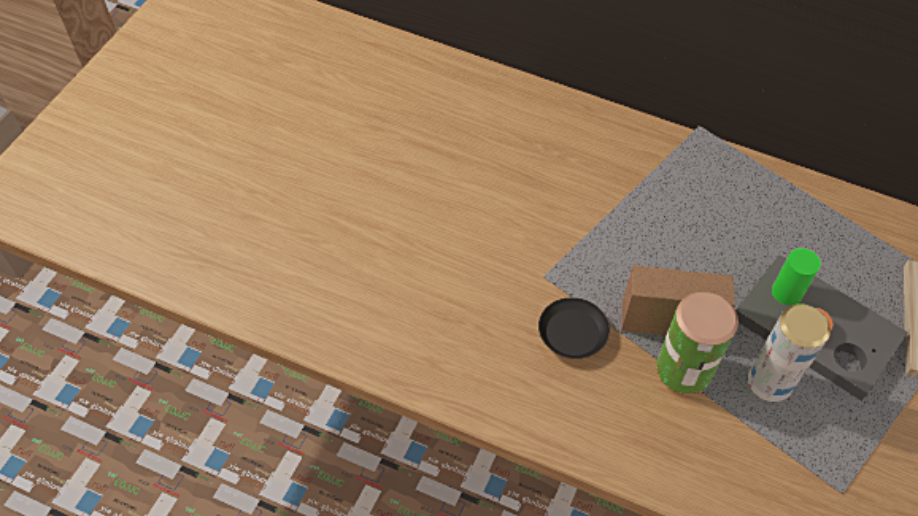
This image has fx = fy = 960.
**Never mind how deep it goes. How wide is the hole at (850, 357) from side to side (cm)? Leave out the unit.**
4

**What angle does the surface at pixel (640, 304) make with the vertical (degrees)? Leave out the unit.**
1

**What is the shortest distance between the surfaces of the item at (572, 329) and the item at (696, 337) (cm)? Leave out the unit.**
6

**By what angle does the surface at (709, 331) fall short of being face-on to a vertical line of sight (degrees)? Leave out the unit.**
2

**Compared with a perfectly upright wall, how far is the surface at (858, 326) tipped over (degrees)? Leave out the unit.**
90

